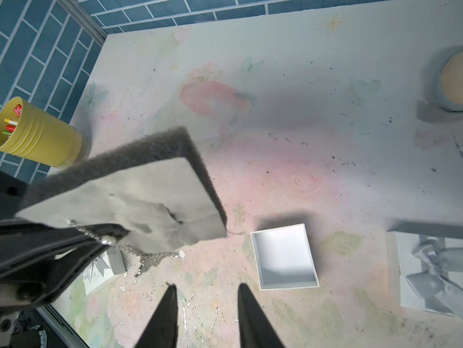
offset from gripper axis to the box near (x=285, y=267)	12 cm to the right; 14 cm down
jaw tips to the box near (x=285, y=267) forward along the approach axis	14 cm
